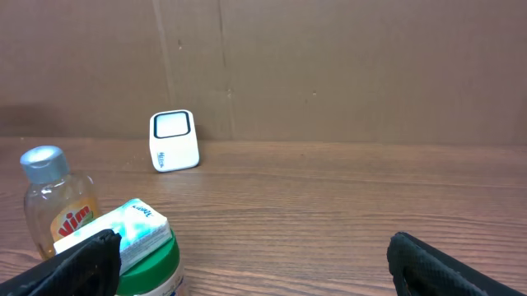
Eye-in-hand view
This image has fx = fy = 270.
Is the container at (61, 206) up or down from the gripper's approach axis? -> Down
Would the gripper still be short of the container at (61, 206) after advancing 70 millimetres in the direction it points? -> Yes
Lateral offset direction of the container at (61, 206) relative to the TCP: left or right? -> left
